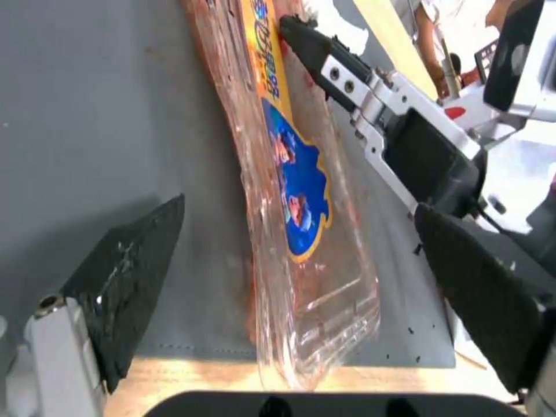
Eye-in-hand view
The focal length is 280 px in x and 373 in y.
[request] Estimate the real-world distance between the spot at pixel (431, 352) and the spot at pixel (538, 184). [centimetres] Tell me briefly.
[reply] 21.0 cm or so.
[request] Estimate the real-world distance between the spot at pixel (36, 157) and the spot at pixel (337, 84). [centimetres] Tell me briefly.
[reply] 13.5 cm or so.
[request] Estimate the real-world distance between the spot at pixel (141, 134) and the spot at pixel (233, 68). [centimetres] Tell me briefly.
[reply] 5.1 cm or so.
[request] Quick one: depth of the spot at pixel (233, 68) in centimetres? Tell me briefly.
[reply] 14.1 cm or so.
[request] What depth does the camera see the spot at pixel (538, 184) at in centimetres? Answer in a sentence.
[reply] The depth is 13.4 cm.
[request] If I'm looking through this camera, how far away is the spot at pixel (161, 262) in centimetres? Answer in a sentence.
[reply] That's 10.3 cm.
[request] Is the spot at pixel (36, 157) or the spot at pixel (431, 352) the nearer one? Answer in a sentence.
[reply] I'd say the spot at pixel (36, 157).
